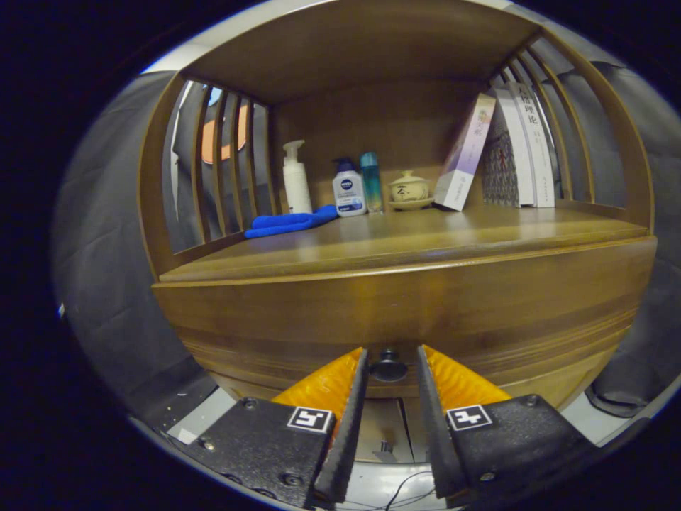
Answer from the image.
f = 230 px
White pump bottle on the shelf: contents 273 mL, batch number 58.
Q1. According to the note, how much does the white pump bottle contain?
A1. 273 mL

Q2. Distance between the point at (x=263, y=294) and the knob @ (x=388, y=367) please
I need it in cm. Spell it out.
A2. ten centimetres

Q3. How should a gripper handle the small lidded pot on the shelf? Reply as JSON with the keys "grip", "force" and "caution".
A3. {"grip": "hold around the body, not by the lid", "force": "gentle", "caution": "keep it upright so the lid does not fall off"}

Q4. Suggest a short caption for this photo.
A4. Gripper reaching toward a wooden cabinet

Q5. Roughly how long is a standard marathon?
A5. A standard marathon is about 42.2 kilometres long.

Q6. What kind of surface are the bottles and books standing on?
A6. A wooden cabinet shelf

